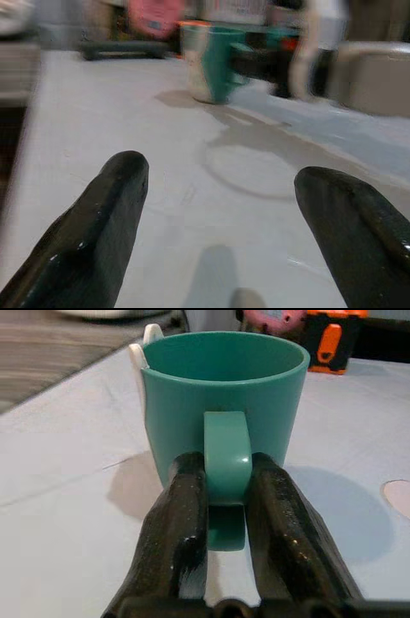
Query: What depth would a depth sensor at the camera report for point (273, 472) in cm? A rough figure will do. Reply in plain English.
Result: I'd estimate 7 cm.
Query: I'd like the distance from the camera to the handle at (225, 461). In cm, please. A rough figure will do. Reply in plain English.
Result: Depth: 8 cm.
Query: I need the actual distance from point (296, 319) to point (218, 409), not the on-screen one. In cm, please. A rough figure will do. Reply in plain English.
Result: 38 cm
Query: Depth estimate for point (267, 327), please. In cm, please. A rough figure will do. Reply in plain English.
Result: 42 cm, roughly.
